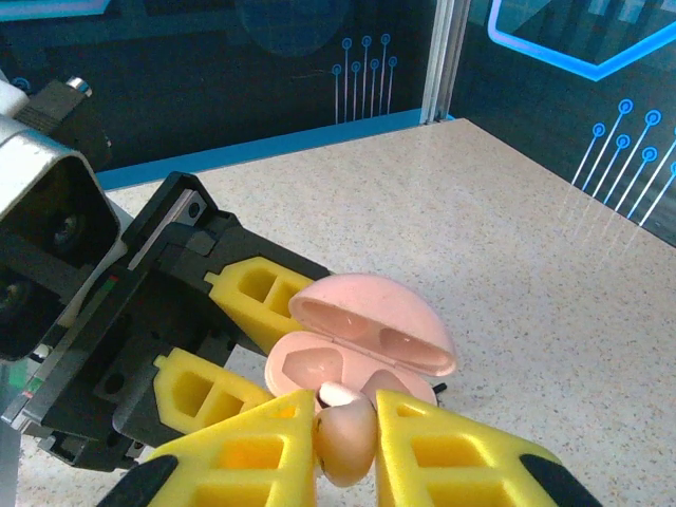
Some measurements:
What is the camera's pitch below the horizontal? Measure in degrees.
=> approx. 42°
